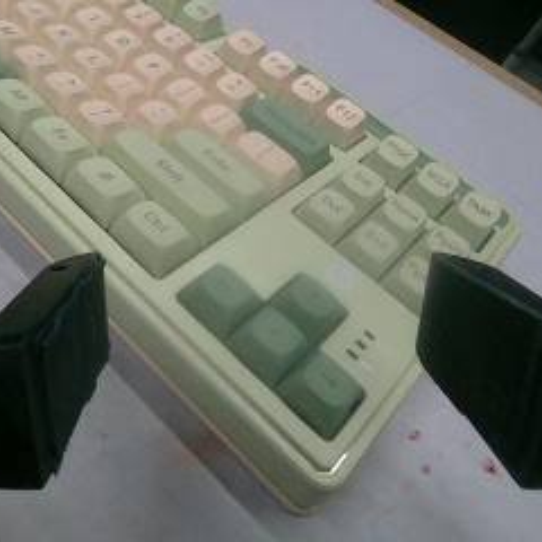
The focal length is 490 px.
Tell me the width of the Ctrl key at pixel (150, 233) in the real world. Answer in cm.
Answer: 2.2 centimetres, roughly.
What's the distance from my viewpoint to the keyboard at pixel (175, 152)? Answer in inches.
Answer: It's roughly 6.8 inches from the lens.
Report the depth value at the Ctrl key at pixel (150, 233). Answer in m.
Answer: I'd say 0.145 metres.
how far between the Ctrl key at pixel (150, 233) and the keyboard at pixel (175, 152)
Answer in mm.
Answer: Estimated: 42 millimetres.
